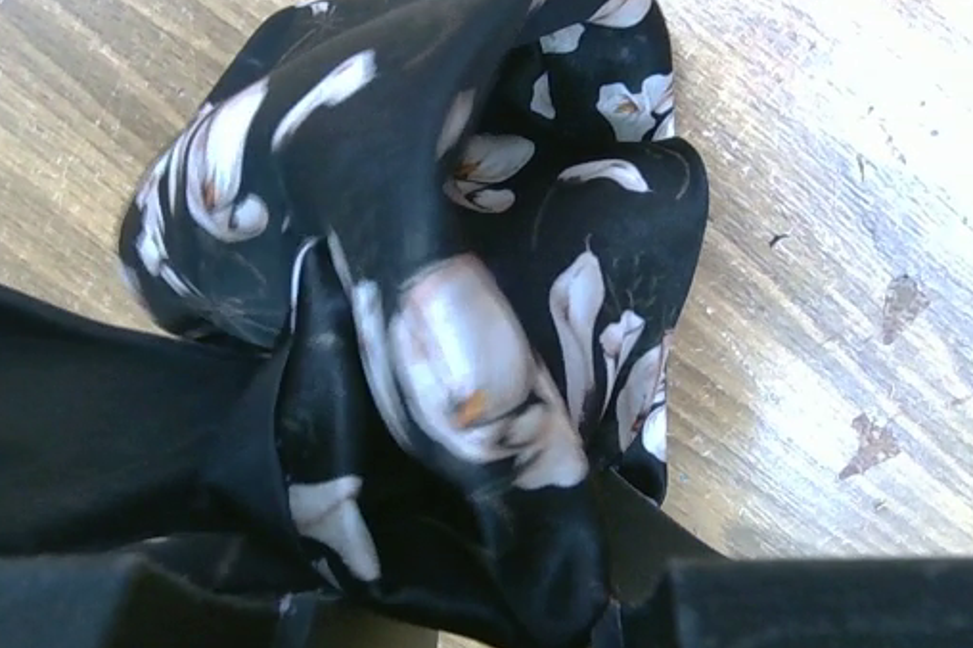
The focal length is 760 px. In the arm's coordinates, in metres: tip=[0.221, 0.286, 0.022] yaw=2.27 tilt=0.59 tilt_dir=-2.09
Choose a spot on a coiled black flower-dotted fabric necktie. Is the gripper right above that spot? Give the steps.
Coiled black flower-dotted fabric necktie: pixel (414, 242)
Spot straight below the gripper: (512, 412)
Offset right in the image ≈ 0.013 m (measured parallel to the ground, though from here the point appears left of the landing spot)
Offset up in the image ≈ 0.053 m
Image right, in the arm's axes = (cos(yaw), sin(yaw)) = (cos(2.27), sin(2.27)) = (-0.644, 0.765)
Image up, in the arm's axes = (-sin(yaw), cos(yaw)) = (-0.765, -0.644)
Move = offset right * image right + offset up * image up = 0.013 * (-0.644, 0.765) + 0.053 * (-0.765, -0.644) = (-0.049, -0.024) m
Goal = tip + move = (0.221, 0.286) + (-0.049, -0.024) = (0.172, 0.262) m
Length of the move = sqrt((-0.049)^2 + (-0.024)^2) = 0.055 m
Lined up (within 0.02 m)? 0.055 >= 0.02, so no
